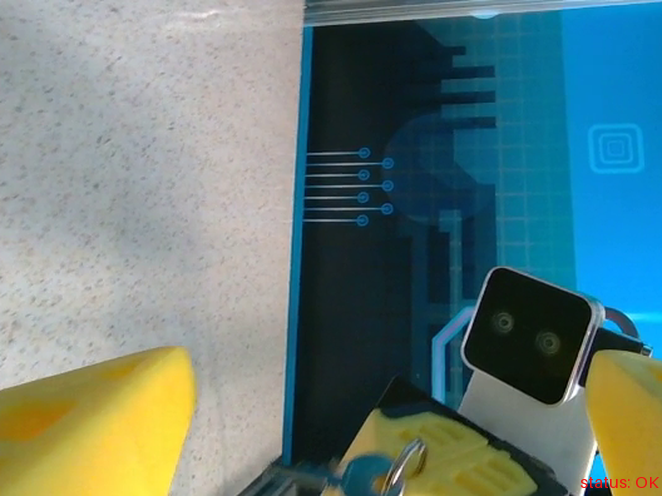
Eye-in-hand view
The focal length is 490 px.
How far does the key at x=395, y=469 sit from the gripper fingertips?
~0.032 m
